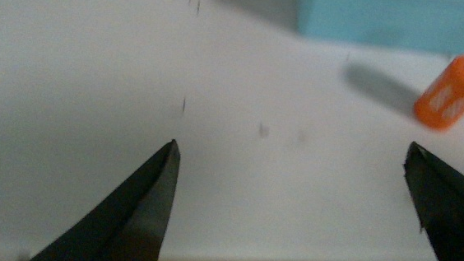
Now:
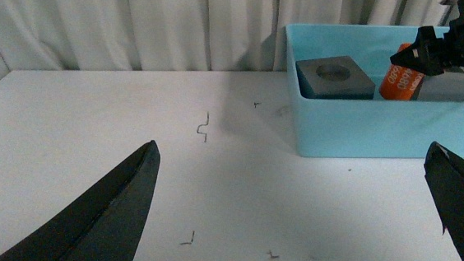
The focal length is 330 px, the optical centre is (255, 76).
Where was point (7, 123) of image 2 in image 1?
out of view
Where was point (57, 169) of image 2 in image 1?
[31, 23]
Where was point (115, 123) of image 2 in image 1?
out of view
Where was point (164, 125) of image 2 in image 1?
out of view
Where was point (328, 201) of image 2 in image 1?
[323, 83]
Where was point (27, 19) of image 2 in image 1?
out of view
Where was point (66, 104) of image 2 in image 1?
out of view
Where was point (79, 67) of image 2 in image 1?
out of view
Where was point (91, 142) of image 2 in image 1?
out of view
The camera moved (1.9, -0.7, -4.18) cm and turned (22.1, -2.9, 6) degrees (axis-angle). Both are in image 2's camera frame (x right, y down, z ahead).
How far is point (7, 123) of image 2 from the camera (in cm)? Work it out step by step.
In image 1: out of view, so can't triangulate
Estimated depth ≈ 50.7 cm
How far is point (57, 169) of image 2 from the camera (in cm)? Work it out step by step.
In image 1: (31, 23)
Lens distortion: small
Corrected for the turn = (31, 23) rotated by (-22.1, 2.9, -6) degrees = (52, 175)
Disparity in y = 175 − 169 = 6 px, too small to triangulate
Estimated depth ≈ 43.2 cm
